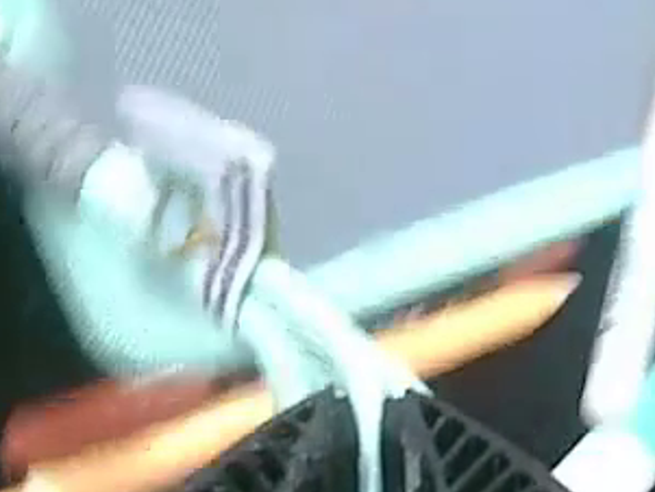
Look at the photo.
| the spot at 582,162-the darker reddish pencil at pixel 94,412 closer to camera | the darker reddish pencil at pixel 94,412 |
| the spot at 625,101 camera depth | 28.5 centimetres |
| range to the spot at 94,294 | 22.2 centimetres |
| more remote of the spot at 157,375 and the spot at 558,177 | the spot at 558,177 |
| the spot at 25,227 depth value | 22.5 centimetres |
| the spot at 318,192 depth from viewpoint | 24.6 centimetres |
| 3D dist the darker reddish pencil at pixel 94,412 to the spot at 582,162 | 14.6 centimetres |
